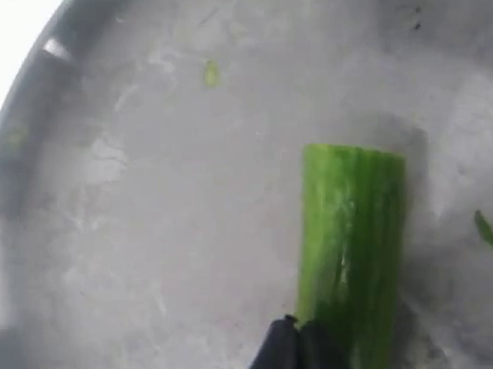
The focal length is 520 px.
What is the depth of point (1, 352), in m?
0.175
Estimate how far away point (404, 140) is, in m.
0.158
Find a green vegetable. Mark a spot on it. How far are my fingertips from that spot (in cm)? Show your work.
Where the fingertips would meet: pixel (298, 359), depth: about 12.0 cm
Green vegetable: pixel (485, 228), depth: about 15.0 cm
Forward = object depth - fingertip depth = 15.0 - 12.0 = 3.0 cm
Right of the fingertips: about 5.4 cm
Down from the fingertips: about -3.0 cm
Total distance = sqrt(forward^2 + right^2 + down^2) = sqrt(3.0^2 + 5.4^2 + (-3.0)^2) = 6.9 cm
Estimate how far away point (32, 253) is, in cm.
17.8
